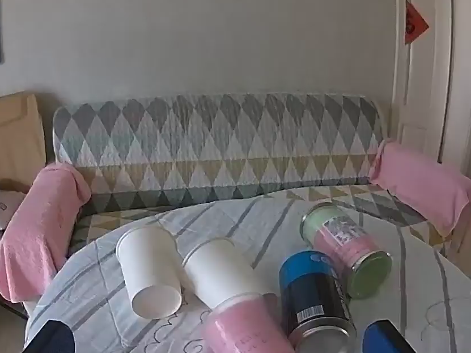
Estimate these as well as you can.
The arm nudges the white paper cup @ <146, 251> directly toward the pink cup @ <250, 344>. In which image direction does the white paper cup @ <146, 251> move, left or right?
right

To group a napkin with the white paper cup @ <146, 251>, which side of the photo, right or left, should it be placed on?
left

